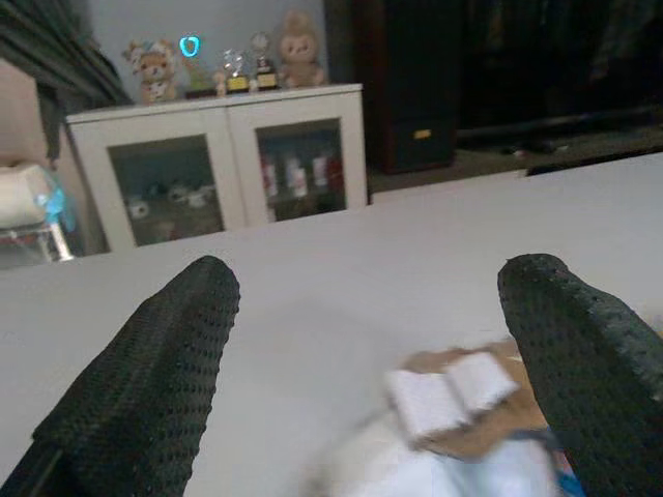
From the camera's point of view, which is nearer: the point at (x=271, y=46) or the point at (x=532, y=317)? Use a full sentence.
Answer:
Comparing the point at (x=271, y=46) with the point at (x=532, y=317), the nearer to the camera is the point at (x=532, y=317).
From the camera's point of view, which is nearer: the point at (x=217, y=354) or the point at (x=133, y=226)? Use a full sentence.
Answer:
Comparing the point at (x=217, y=354) with the point at (x=133, y=226), the nearer to the camera is the point at (x=217, y=354).
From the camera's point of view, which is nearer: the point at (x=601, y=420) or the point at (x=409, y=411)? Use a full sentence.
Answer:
Comparing the point at (x=601, y=420) with the point at (x=409, y=411), the nearer to the camera is the point at (x=601, y=420).
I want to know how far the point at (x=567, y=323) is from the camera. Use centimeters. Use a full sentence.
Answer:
The camera is separated from the point at (x=567, y=323) by 7.6 centimetres.
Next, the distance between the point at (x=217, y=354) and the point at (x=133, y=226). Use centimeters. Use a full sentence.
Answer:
Measured in 3D, the distance from the point at (x=217, y=354) to the point at (x=133, y=226) is 108.0 centimetres.
